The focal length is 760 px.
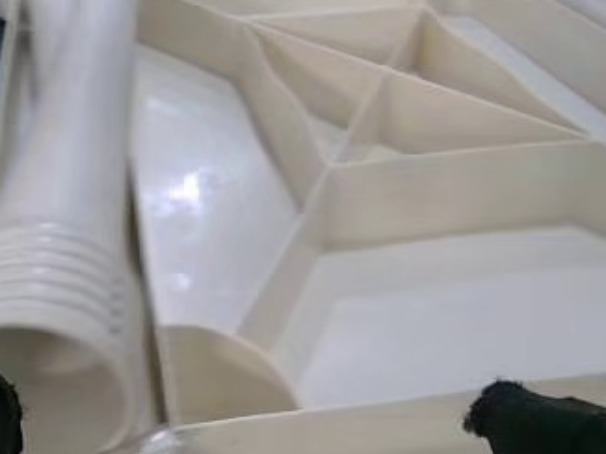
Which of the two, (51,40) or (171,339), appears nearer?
(171,339)

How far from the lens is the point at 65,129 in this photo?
0.242m

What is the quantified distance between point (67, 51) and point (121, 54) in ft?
0.083

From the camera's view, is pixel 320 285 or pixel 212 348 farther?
pixel 320 285

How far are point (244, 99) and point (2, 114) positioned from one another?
12.5cm

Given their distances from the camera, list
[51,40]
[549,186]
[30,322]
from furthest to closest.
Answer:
[51,40] → [549,186] → [30,322]

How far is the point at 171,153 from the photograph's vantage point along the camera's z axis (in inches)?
12.93

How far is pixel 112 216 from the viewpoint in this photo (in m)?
0.203

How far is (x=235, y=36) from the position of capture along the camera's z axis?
0.414 m

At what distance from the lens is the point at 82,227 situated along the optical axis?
0.184 m

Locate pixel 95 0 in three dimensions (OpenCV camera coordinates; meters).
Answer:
(-0.105, -0.114, 0.386)

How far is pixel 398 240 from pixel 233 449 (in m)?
0.136

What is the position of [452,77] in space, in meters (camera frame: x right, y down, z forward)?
(0.073, -0.074, 0.400)

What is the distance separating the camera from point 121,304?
0.169m

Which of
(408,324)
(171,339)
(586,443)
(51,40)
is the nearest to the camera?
(586,443)

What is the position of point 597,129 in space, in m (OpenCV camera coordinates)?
(0.131, -0.043, 0.365)

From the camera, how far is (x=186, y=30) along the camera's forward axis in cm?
43.6

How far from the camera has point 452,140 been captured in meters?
0.340

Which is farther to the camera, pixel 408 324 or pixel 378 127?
pixel 378 127

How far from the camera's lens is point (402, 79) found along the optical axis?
0.356 m

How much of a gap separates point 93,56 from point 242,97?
9.3 cm

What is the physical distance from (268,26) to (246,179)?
5.42 inches

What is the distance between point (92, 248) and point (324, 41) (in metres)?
0.277
